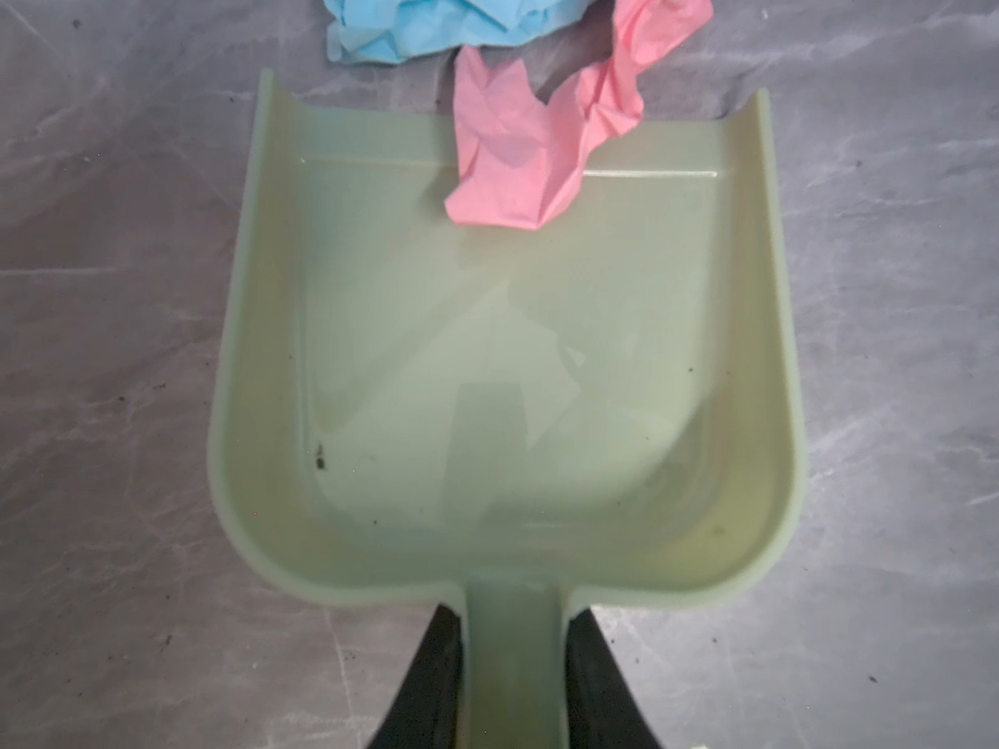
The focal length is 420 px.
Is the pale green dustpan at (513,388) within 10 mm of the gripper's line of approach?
no
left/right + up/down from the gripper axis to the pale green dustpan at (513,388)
right 1 mm; up 34 mm
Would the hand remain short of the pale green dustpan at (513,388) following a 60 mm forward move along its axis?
no
